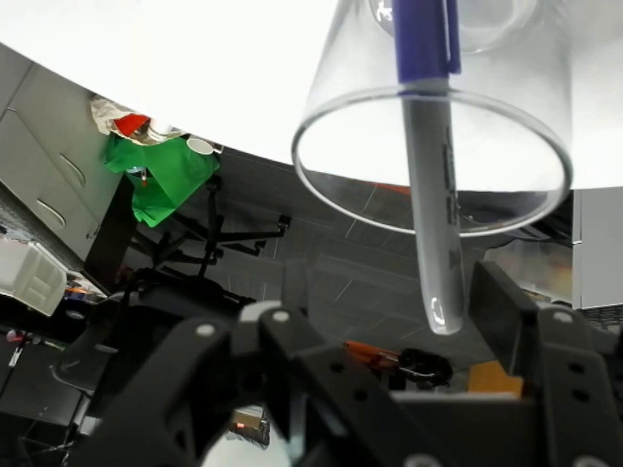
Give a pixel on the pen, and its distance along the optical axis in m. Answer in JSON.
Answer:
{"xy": [432, 175], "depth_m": 0.141}

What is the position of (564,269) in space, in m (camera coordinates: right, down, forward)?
(0.950, 0.136, 1.818)

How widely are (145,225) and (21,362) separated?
2.154 m

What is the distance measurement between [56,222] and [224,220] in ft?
3.657

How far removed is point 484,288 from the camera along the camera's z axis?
155 mm

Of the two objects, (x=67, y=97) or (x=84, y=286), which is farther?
(x=84, y=286)

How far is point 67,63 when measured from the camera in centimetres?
28.0

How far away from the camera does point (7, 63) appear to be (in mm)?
1144

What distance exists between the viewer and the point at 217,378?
11.2cm

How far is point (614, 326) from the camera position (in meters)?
0.934

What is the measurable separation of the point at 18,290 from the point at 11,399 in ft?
10.296

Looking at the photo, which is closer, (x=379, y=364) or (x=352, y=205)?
(x=352, y=205)

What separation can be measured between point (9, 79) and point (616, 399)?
1368mm

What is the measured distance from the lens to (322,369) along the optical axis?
0.311 feet

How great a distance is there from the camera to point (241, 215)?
7.998 feet

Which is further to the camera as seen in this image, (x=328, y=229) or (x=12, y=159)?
(x=328, y=229)

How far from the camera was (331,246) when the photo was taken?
256.4cm

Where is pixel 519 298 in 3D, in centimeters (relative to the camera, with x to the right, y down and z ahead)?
(5.9, 1.8, 13.6)
